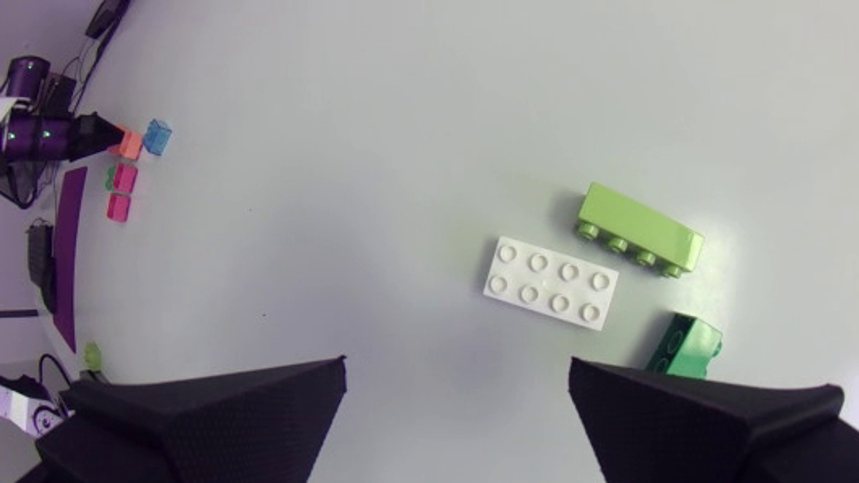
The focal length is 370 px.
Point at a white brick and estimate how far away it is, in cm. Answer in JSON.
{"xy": [550, 284], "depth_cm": 17.8}
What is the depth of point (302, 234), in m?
0.23
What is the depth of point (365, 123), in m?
0.23
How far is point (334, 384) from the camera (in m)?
0.11
